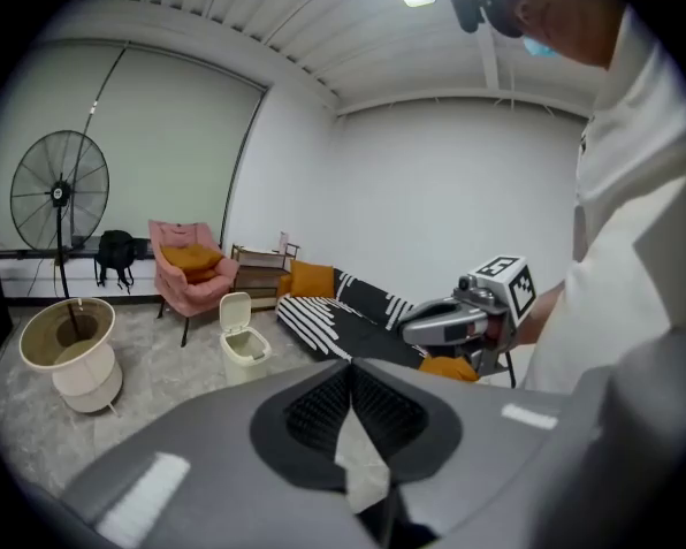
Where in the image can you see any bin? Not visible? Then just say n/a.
column 243, row 343
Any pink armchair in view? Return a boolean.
true
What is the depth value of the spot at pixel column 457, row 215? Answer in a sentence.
From the viewpoint of this photo, the spot at pixel column 457, row 215 is 1.2 m away.
